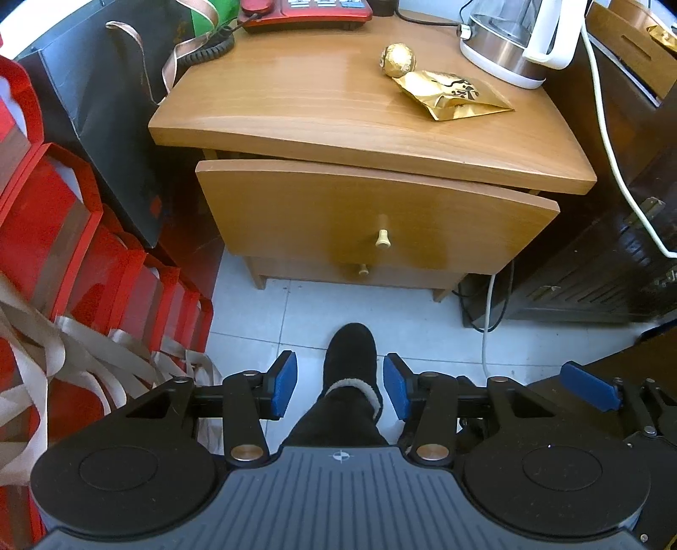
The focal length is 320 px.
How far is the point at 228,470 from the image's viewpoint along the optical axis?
2.13 inches

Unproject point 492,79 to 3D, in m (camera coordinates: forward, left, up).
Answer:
(0.303, -0.193, 0.258)

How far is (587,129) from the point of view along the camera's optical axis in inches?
10.11

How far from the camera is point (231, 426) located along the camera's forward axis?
0.224 ft

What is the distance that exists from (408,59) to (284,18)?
7.04 inches

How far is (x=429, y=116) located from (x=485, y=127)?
0.059 meters

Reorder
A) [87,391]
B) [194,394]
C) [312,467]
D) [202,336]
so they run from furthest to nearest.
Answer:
[202,336] > [87,391] > [194,394] > [312,467]

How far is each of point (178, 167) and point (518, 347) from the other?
76.1 cm

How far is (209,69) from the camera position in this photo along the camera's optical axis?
0.268 meters

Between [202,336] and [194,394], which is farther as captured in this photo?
[202,336]

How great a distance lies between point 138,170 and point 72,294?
15.2 centimetres

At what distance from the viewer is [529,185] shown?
25.9 centimetres

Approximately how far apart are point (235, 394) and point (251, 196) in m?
0.232

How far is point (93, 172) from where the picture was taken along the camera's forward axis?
21.4 cm

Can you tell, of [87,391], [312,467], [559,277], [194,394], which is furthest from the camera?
[559,277]

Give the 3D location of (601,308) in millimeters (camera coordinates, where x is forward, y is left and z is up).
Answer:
(529, -590, -57)

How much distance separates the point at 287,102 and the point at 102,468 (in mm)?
283

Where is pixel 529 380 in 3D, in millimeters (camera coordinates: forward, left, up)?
(619, -445, -228)

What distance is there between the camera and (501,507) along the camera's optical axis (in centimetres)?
4.0

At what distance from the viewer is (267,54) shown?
28.3cm

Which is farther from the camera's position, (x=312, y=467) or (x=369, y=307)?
(x=369, y=307)

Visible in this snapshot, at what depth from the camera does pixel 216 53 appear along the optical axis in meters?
0.270

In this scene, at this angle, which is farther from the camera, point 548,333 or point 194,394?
point 548,333
